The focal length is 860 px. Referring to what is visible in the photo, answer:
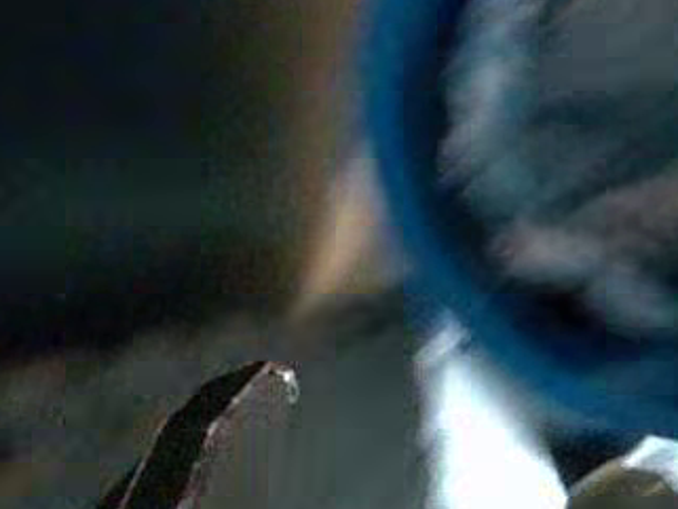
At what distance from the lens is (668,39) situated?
0.442 metres

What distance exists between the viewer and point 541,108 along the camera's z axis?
1.452ft

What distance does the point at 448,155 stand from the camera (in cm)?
47.0

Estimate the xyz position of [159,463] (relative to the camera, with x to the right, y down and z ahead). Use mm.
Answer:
(-17, 20, 85)

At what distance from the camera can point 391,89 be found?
1.313 feet

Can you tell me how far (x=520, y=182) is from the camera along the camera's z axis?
0.458 m

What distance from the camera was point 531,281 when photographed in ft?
1.519

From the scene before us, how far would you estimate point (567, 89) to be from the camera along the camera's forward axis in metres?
0.440

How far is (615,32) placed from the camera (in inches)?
17.28

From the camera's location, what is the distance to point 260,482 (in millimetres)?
101
